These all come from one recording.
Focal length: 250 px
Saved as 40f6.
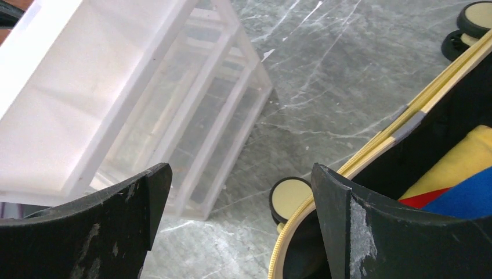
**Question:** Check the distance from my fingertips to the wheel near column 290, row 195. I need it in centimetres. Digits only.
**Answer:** 14.5

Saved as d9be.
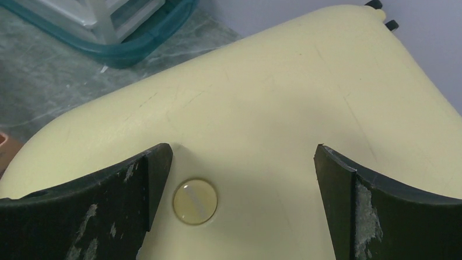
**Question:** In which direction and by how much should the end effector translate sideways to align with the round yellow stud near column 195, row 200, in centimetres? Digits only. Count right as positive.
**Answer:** -2.7

